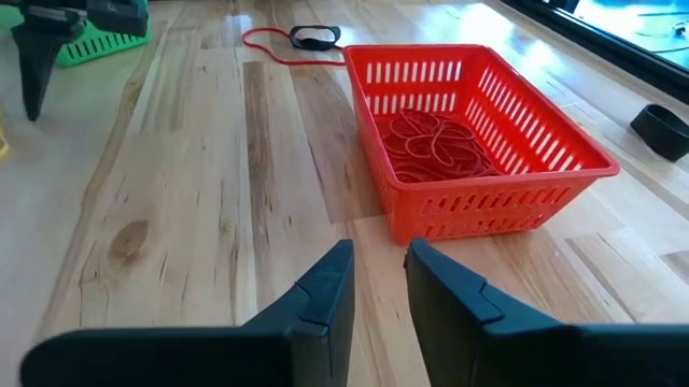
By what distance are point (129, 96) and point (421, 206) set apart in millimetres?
275

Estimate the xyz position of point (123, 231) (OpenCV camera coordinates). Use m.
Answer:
(-0.127, 0.021, 0.193)

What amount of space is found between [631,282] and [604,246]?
24 mm

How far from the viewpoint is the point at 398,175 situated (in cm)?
23.1

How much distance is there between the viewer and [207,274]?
0.577 ft

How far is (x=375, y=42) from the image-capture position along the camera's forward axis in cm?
40.8

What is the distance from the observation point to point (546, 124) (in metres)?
0.203

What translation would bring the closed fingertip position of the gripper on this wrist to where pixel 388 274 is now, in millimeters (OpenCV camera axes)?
(8, 23, 72)

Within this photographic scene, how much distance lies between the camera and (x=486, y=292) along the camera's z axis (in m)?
0.069

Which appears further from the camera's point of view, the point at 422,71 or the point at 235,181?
the point at 422,71

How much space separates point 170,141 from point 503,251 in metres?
0.235

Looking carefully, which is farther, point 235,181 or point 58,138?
point 58,138

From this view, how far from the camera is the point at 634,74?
0.374 meters

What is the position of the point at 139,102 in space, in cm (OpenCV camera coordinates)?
(-17.8, -7.7, 29.0)

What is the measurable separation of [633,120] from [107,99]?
448 mm

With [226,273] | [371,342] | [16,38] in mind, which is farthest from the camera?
[16,38]

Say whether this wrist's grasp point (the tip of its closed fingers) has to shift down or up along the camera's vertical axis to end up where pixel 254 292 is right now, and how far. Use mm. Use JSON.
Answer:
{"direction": "down", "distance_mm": 30}

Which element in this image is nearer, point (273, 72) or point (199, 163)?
point (199, 163)

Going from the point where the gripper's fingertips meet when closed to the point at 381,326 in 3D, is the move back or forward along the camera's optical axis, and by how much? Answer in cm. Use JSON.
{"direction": "forward", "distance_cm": 5.2}

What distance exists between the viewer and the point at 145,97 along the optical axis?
0.296m

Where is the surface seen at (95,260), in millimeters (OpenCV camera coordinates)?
(-132, 34, 178)

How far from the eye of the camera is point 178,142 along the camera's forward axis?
9.95 inches

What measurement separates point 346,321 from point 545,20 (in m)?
0.561

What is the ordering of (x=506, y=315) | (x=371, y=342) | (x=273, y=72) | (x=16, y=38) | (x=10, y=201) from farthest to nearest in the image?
(x=273, y=72) → (x=16, y=38) → (x=10, y=201) → (x=371, y=342) → (x=506, y=315)

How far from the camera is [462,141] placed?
0.253 meters

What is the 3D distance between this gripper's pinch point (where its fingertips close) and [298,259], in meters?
0.087

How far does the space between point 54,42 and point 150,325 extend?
0.698 feet
